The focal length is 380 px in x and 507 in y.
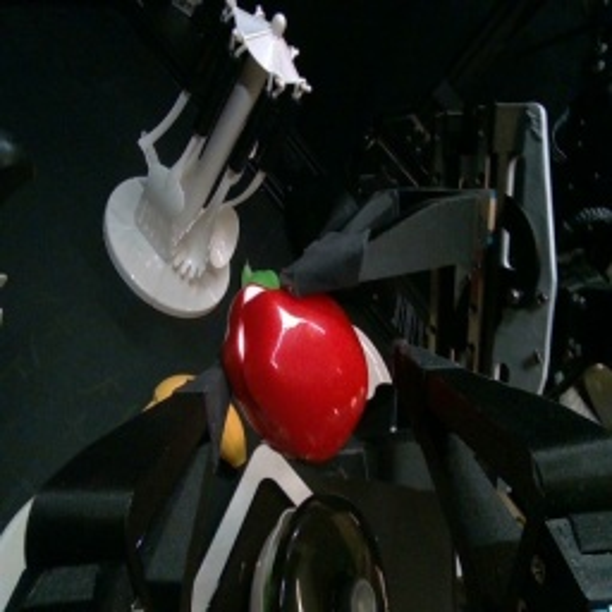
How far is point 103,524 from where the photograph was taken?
69 mm

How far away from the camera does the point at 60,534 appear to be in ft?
0.225

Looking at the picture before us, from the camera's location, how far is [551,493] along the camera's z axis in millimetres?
71

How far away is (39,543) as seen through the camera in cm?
6.8

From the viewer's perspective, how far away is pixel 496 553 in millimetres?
100
